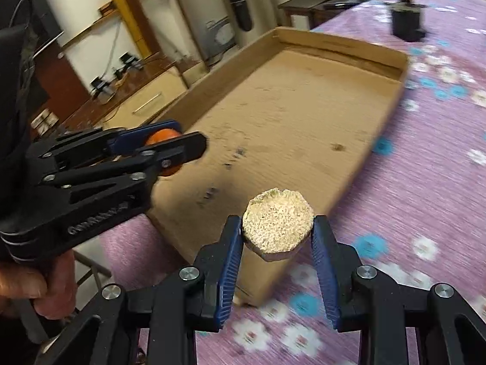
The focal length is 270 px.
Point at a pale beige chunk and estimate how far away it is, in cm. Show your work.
Location: (279, 218)
Edges: (250, 247), (302, 196)
Apparent span = √((302 - 250)² + (247 - 196)²) = 73 px
True span ≈ 3.3 cm
Depth = focal length · true span / apparent span = 270 · 3.3 / 73 = 12.2 cm
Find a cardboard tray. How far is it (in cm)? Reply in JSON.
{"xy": [293, 113], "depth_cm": 28.6}
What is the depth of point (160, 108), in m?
1.658
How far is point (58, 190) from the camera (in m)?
0.093
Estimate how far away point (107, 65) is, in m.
1.623
